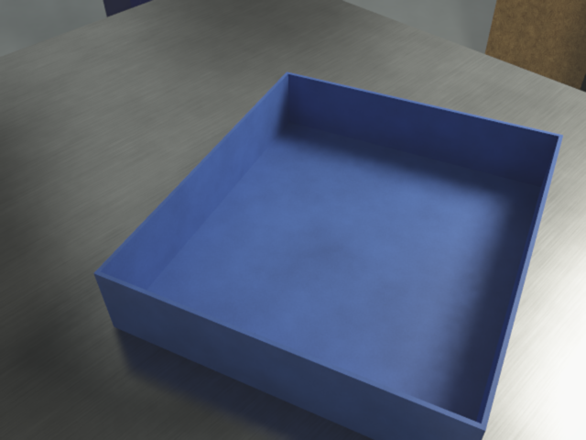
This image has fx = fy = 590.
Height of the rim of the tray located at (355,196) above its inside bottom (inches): 1.7 inches
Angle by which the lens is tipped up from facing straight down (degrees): 47 degrees
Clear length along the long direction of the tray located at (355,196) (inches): 8.9 inches
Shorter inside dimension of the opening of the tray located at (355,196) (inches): 7.9 inches
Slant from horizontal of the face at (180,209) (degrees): 90 degrees
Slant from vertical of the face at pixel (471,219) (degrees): 90 degrees
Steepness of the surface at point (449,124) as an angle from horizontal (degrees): 90 degrees
